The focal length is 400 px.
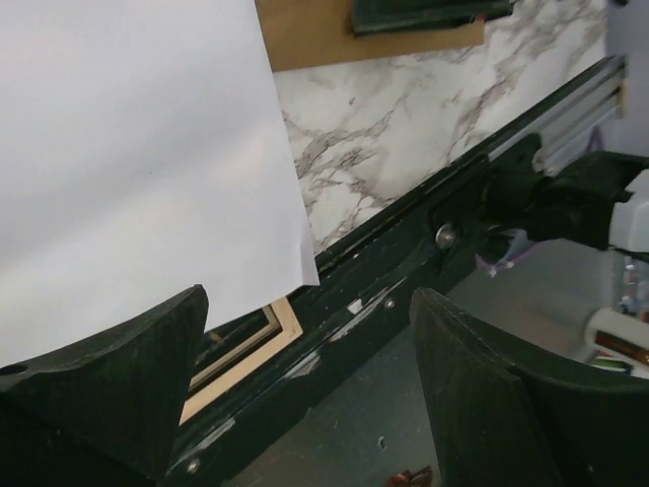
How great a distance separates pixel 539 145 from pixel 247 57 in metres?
0.389

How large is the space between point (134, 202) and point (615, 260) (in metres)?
0.812

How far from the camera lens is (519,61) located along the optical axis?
439 mm

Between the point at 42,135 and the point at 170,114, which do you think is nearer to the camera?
the point at 42,135

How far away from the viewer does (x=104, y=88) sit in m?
0.237

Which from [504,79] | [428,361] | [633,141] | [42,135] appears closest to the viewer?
[428,361]

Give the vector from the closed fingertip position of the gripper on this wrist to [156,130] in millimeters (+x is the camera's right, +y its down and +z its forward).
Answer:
(-106, -96, 110)

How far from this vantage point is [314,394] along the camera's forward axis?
404mm

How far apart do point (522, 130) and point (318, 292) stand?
0.320 meters

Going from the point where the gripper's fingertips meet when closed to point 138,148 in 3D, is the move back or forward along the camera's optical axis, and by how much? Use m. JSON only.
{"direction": "forward", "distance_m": 0.107}

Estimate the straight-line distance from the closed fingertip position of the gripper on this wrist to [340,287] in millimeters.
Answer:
238

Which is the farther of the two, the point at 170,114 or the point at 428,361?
the point at 170,114

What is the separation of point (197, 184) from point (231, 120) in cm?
5.2

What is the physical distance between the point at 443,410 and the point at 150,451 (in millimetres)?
78

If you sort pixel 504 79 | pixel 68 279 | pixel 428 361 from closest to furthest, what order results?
pixel 428 361, pixel 68 279, pixel 504 79

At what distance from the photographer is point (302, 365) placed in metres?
0.384

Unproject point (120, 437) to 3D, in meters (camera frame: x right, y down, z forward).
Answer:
(-0.045, 0.041, 0.086)

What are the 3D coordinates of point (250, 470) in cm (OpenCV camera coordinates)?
(-7.5, 21.7, 38.5)

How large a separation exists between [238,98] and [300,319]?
0.197 m

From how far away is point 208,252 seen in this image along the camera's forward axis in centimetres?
30.2

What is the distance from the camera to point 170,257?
0.943 feet

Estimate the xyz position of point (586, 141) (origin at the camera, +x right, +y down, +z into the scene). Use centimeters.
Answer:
(37.2, -15.3, 56.3)

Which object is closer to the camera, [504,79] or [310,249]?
[310,249]

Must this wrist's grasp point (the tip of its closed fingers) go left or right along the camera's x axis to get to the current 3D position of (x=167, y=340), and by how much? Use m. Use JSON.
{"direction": "left", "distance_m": 0.039}

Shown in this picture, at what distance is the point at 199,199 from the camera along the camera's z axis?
0.287 metres

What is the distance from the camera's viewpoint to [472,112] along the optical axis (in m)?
0.420

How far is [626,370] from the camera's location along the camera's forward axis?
71.3 cm
